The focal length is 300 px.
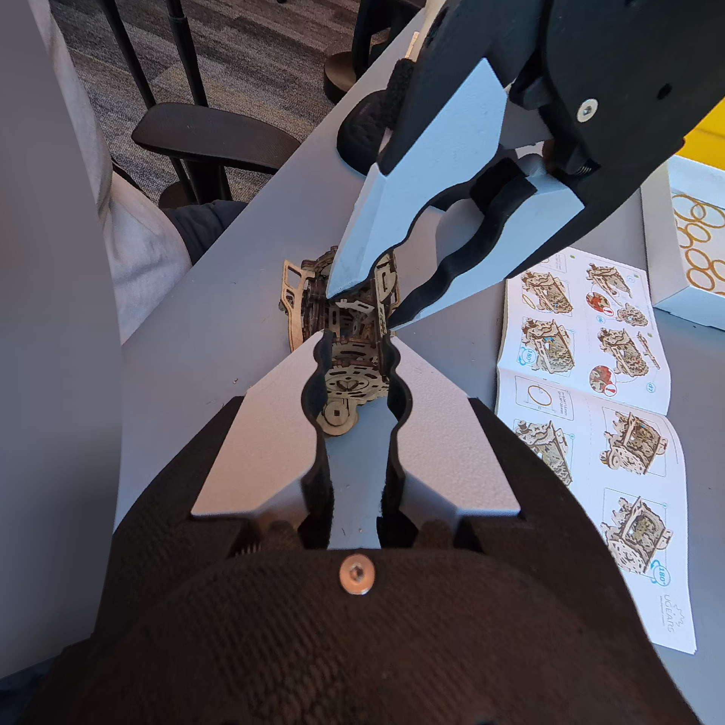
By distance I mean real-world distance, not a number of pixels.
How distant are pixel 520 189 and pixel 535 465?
10.9cm

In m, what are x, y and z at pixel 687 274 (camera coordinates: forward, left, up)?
(0.309, -0.331, 0.090)

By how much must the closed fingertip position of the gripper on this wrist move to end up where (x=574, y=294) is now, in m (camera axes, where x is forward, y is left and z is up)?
(0.121, -0.193, 0.048)

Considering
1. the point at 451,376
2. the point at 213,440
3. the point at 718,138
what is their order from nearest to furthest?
the point at 213,440 → the point at 451,376 → the point at 718,138

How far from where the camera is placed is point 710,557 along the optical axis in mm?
208

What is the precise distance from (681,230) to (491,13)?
0.407 meters

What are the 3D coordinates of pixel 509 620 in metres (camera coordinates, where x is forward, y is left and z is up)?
(0.045, -0.022, -0.038)

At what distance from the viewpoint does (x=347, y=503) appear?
0.194m

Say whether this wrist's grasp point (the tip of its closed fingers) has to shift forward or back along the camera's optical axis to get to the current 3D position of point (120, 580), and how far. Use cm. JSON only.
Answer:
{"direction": "back", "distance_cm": 10.0}

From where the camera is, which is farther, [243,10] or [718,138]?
[243,10]

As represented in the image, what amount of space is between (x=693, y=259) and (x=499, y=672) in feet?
1.492

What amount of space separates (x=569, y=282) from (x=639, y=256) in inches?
4.02

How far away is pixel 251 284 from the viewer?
0.800 feet

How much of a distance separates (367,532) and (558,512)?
151 mm

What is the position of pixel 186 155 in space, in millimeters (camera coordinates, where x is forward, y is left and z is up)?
(433, 251, 295)

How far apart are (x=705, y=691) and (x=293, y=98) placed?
79.25 inches

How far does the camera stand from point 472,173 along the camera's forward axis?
109 millimetres

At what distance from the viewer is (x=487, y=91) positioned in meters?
0.092

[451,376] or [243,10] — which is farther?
[243,10]

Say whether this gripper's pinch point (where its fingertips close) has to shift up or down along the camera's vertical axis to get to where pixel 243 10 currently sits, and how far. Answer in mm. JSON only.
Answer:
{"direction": "up", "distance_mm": 1920}

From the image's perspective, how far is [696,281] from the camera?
306 millimetres

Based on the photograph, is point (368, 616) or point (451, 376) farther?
point (451, 376)

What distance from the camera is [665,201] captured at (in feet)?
1.006

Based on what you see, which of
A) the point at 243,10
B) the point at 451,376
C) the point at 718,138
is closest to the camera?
the point at 451,376

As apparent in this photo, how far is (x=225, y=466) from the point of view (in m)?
0.073

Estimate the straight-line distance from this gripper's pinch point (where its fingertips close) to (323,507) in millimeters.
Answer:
112

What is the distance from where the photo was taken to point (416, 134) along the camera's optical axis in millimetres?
98
